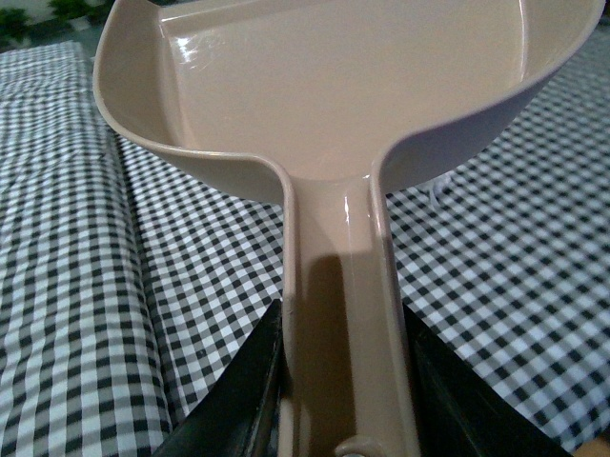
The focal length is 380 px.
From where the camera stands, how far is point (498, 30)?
0.18m

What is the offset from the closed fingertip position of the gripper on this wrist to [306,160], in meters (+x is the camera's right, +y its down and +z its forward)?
(-0.008, -0.055, 0.072)

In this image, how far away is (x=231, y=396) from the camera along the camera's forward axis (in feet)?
0.22

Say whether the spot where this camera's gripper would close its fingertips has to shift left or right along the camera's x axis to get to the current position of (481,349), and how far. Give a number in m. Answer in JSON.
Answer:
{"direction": "right", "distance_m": 0.159}

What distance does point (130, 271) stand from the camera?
428mm

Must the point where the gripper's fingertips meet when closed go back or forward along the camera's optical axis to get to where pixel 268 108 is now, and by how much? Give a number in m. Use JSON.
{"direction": "forward", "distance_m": 0.092}

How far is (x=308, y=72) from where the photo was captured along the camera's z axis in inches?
7.71

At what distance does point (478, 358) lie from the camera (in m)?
0.35

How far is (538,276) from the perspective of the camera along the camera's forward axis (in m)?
0.40

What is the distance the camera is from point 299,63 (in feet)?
0.65

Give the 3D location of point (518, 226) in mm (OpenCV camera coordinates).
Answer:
(257, -9, 455)

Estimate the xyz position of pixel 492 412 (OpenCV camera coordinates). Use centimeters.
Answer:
(3.2, 3.0, 6.4)

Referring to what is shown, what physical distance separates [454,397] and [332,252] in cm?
4.8

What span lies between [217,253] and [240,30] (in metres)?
0.32

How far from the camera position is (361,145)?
172 mm

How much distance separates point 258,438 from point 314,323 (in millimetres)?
30

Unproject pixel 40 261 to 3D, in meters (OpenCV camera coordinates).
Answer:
(-0.300, 0.031, 0.428)

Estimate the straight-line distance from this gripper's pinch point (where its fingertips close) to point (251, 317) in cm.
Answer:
33.0

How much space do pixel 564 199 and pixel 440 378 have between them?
20.01 inches

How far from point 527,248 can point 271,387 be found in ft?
1.45

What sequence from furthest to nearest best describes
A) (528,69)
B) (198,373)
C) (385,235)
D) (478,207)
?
(478,207)
(198,373)
(528,69)
(385,235)

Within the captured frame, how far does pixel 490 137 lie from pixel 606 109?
0.66 metres

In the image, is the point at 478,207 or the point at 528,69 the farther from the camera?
the point at 478,207

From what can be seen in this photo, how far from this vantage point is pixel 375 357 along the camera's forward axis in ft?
0.28

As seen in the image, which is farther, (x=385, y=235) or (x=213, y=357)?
(x=213, y=357)

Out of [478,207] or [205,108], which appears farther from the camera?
[478,207]

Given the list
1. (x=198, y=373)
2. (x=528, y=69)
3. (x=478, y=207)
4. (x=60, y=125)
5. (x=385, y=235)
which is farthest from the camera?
(x=60, y=125)
